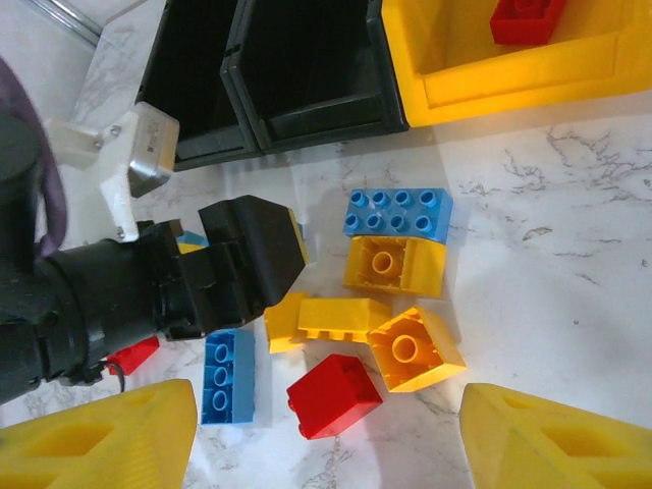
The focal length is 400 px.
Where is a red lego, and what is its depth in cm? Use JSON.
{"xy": [334, 395], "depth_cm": 21.9}
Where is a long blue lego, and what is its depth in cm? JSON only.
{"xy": [226, 376], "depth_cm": 27.8}
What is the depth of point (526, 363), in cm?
20.2
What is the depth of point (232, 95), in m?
0.295
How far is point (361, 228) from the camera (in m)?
0.255
